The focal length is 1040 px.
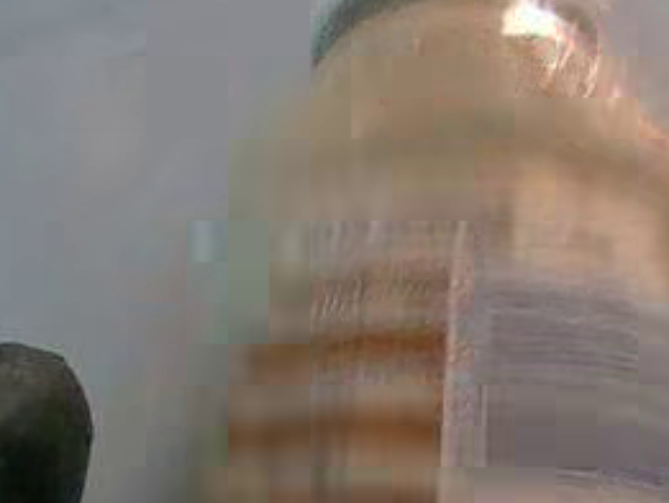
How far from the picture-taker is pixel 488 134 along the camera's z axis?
0.096m

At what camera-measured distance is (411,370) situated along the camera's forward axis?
7.8 cm

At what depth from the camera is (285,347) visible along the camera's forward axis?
0.085 meters

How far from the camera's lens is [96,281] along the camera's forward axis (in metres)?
0.158

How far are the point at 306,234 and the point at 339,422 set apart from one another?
0.92 inches

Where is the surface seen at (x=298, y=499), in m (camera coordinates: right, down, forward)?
(-0.003, 0.018, 0.072)

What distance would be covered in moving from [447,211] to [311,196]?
0.014 meters

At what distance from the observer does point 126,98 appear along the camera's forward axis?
18.5cm

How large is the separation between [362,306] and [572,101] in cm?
3.3

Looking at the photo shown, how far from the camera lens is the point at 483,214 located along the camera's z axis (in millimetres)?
89

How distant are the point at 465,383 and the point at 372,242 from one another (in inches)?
0.70

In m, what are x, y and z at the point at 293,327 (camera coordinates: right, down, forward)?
(-0.003, 0.006, 0.086)

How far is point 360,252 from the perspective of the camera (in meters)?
0.089

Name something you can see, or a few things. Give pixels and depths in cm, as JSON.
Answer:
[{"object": "bottle", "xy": [462, 499], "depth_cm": 6.9}]

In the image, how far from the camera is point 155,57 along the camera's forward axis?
19.2 cm
